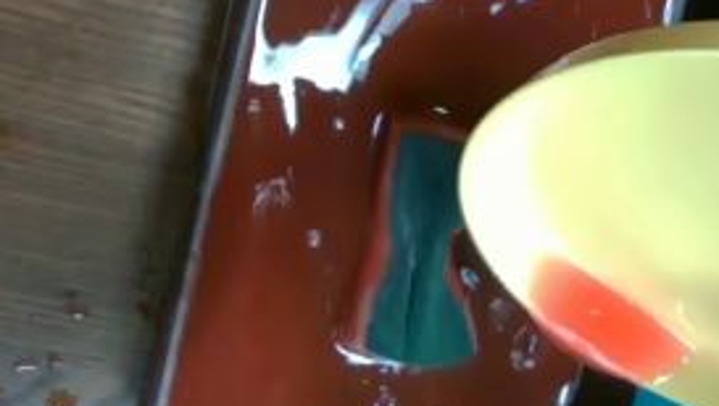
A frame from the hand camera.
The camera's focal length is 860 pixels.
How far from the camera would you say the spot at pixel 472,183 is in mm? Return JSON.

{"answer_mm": 252}

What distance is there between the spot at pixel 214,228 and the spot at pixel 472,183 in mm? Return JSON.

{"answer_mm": 123}

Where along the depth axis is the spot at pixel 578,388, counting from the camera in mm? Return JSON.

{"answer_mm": 369}

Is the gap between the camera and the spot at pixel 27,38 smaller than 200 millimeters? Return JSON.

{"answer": false}

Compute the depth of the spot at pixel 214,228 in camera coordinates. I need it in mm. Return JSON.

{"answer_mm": 336}

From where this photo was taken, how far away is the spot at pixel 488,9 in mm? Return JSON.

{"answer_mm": 333}

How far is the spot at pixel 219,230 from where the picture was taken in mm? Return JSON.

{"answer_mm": 336}

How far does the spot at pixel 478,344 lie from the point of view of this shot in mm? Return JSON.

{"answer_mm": 361}

